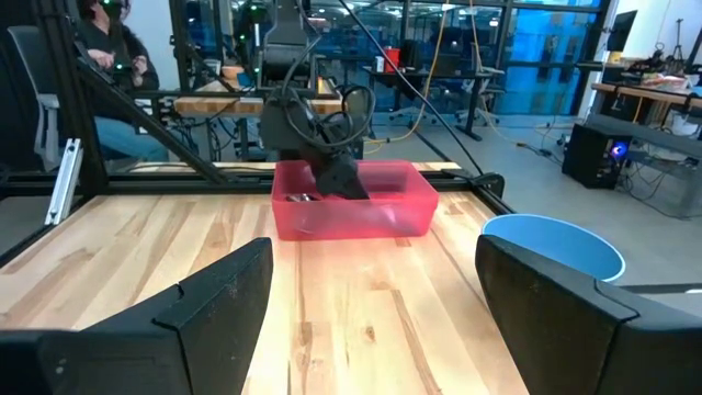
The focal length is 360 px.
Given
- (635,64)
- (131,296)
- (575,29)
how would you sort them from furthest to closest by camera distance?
(575,29)
(635,64)
(131,296)

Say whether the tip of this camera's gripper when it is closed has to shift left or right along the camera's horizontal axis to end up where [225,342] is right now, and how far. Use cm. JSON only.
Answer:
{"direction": "left", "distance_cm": 3.8}

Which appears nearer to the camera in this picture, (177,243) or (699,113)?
(177,243)

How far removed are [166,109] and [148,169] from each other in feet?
3.53

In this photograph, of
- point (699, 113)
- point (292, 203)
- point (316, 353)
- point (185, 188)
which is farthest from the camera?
point (699, 113)

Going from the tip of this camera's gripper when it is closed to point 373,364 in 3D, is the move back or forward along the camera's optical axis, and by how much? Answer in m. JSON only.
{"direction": "forward", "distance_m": 0.230}

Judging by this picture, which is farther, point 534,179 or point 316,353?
point 534,179

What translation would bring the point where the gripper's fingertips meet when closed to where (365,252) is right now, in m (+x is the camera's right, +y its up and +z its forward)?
(0.013, -0.066, 0.406)

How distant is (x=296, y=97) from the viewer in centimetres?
43.1

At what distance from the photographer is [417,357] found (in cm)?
35.0

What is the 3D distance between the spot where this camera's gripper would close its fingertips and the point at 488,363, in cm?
30.5

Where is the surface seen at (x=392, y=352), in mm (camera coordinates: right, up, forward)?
(42, -157, 352)

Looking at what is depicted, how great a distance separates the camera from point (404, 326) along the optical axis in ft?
1.26

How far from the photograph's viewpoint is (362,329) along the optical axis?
1.243 feet

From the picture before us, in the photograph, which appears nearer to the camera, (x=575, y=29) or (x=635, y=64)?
(x=635, y=64)

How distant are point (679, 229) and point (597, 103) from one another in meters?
1.54

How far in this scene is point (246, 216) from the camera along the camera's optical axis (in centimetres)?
60.3

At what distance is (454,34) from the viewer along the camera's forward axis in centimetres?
419.9

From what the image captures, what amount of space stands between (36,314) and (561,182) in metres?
3.58

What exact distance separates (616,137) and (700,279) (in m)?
1.41

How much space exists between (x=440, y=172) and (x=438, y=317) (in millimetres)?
439

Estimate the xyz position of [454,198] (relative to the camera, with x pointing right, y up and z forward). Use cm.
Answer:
(20.8, -0.7, 70.9)

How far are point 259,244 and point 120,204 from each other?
644 millimetres

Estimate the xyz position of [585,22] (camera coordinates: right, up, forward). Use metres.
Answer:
(2.943, 2.146, 4.409)

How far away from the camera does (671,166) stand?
2.79 meters

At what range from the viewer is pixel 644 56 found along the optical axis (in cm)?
332.9

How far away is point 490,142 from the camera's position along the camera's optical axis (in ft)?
14.28
